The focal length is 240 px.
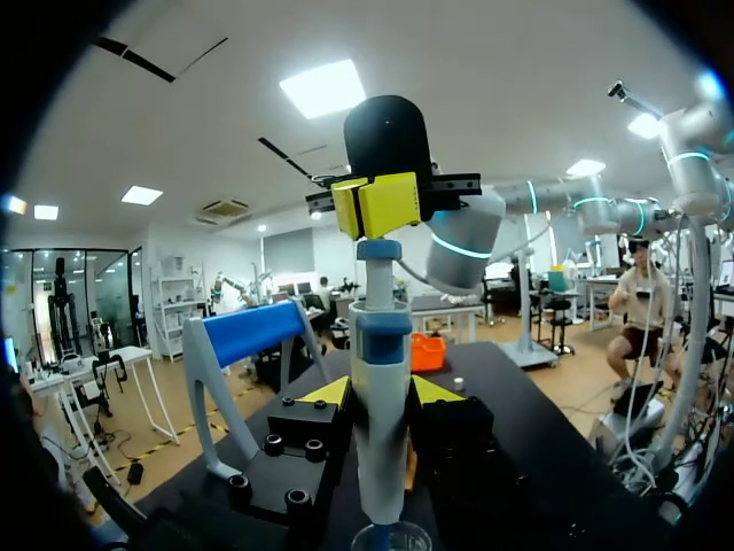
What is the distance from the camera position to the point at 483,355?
774 mm

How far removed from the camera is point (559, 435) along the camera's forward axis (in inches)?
10.95

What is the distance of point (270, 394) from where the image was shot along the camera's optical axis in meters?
2.153

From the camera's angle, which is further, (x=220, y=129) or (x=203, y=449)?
(x=220, y=129)

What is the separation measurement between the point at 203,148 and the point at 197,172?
574 millimetres

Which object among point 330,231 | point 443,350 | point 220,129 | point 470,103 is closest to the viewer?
point 443,350

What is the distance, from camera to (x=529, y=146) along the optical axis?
2451 millimetres

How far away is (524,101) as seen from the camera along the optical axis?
5.075 ft

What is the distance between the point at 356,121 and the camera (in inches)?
6.44

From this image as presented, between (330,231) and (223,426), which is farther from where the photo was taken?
(330,231)

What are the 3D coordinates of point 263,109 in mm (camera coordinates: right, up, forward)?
(-1017, 1569, 1542)

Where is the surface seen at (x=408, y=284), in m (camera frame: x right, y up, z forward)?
(0.689, 0.077, 5.519)

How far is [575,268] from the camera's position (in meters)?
3.286

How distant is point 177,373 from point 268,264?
395.3cm

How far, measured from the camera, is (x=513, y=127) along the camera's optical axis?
2085 mm

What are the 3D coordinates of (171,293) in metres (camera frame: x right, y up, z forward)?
(-3.910, -0.108, 3.370)

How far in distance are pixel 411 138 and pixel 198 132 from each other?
258.1 cm

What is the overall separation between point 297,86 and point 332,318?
419.8 centimetres

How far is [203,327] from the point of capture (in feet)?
0.784

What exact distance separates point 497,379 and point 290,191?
13.052 ft

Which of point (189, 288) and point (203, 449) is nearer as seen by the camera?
point (203, 449)

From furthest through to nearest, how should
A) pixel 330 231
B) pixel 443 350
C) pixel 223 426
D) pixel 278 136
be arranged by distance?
1. pixel 330 231
2. pixel 278 136
3. pixel 223 426
4. pixel 443 350

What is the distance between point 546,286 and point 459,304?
97.16 inches
